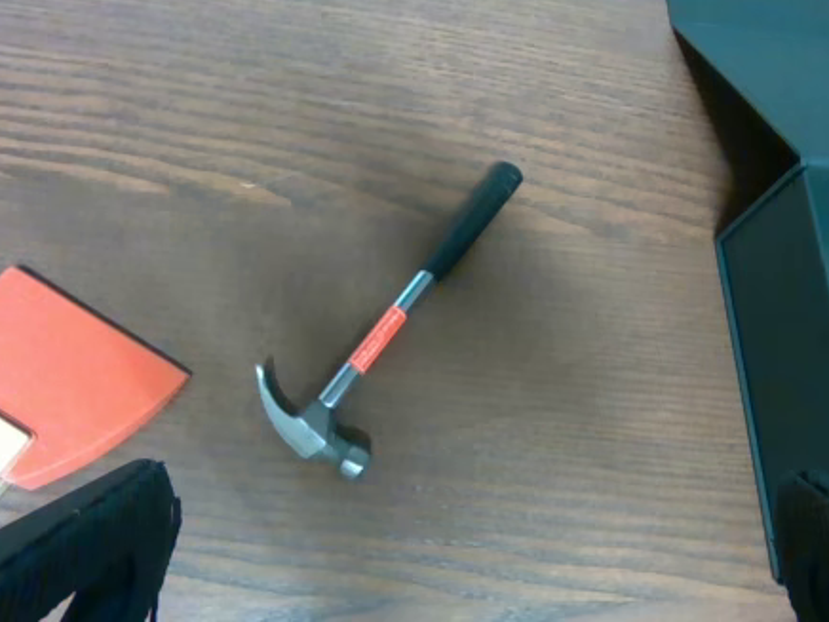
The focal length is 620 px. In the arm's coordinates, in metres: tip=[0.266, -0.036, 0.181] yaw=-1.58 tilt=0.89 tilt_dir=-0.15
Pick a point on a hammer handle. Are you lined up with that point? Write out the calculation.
Hammer handle: pixel (497, 187)
Spot straight below the gripper: (400, 537)
Offset right in the picture ≈ 0.041 m
Offset up in the picture ≈ 0.175 m
Picture right, in the arm's axes = (cos(yaw), sin(yaw)) = (cos(-1.58), sin(-1.58)) = (-0.009, -1.000)
Picture up, in the arm's axes = (-sin(yaw), cos(yaw)) = (1.000, -0.009)
Move = offset right × picture right + offset up × picture up = 0.041 × (-0.009, -1.000) + 0.175 × (1.000, -0.009) = (0.175, -0.043) m
Goal = tip + move = (0.266, -0.036) + (0.175, -0.043) = (0.441, -0.079) m
Length of the move = √(0.175² + (-0.043)²) = 0.180 m
Lined up (within 0.02 m)? 0.180 ≥ 0.02, so no
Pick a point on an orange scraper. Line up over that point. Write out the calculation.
Orange scraper: pixel (48, 387)
Spot straight below the gripper: (400, 537)
Offset right in the picture ≈ -0.153 m
Offset up in the picture ≈ 0.056 m
Picture right, in the arm's axes = (cos(yaw), sin(yaw)) = (cos(-1.58), sin(-1.58)) = (-0.009, -1.000)
Picture up, in the arm's axes = (-sin(yaw), cos(yaw)) = (1.000, -0.009)
Move = offset right × picture right + offset up × picture up = -0.153 × (-0.009, -1.000) + 0.056 × (1.000, -0.009) = (0.057, 0.152) m
Goal = tip + move = (0.266, -0.036) + (0.057, 0.152) = (0.323, 0.116) m
Length of the move = √(0.057² + 0.152²) = 0.162 m
Lined up before moving (within 0.02 m)? 0.162 ≥ 0.02, so no
